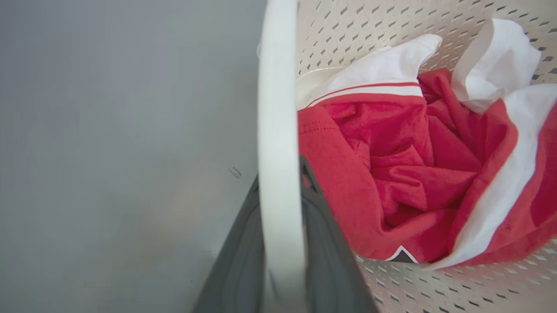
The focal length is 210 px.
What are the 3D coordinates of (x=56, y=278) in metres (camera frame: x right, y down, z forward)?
(-0.195, 0.115, 0.172)

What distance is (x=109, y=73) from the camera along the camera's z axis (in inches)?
7.34

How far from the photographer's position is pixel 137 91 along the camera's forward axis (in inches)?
7.46

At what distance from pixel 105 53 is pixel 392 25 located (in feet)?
0.810

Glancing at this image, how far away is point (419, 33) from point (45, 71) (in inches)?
12.77

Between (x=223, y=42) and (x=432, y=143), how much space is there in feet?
0.658

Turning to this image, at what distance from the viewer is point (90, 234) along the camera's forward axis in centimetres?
17.9

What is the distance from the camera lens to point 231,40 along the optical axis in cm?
20.4

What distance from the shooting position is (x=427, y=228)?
14.3cm

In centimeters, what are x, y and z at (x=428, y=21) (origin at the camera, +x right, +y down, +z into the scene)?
(11.8, -9.9, 15.9)

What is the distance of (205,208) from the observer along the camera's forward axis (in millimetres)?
195

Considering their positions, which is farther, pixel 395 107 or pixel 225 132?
pixel 225 132

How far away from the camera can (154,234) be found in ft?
0.614

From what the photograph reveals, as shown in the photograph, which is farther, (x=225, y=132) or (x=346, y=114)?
(x=225, y=132)

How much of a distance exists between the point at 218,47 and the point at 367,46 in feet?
0.441

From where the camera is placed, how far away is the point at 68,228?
17.6 centimetres

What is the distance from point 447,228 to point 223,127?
0.196 meters

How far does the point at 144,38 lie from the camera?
0.192 metres

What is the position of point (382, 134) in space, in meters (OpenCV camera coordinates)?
(0.077, -0.010, 0.155)

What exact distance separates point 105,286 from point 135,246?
0.144 feet
